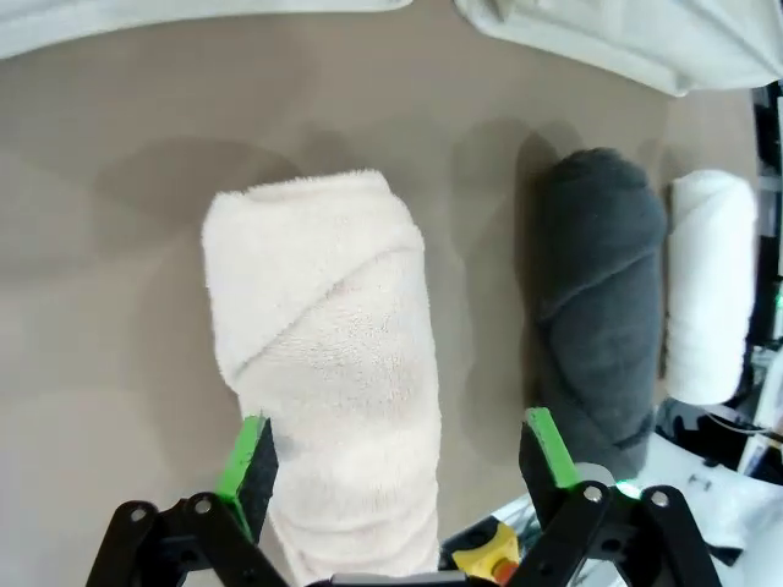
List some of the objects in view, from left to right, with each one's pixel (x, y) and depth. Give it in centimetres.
cream rolled towel: [317, 289], 13.8 cm
yellow plastic object: [482, 560], 45.4 cm
dark gray rolled towel: [603, 226], 21.1 cm
white rolled towel: [712, 237], 29.2 cm

